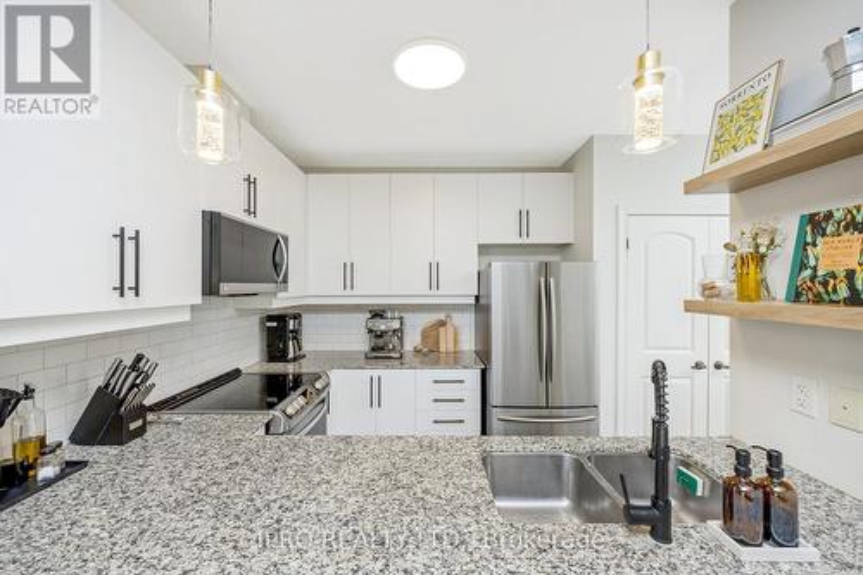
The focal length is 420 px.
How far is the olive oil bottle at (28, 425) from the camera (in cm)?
119.4
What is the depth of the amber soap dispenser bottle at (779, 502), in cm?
86.7
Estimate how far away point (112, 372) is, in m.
1.51
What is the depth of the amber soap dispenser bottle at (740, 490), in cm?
88.6
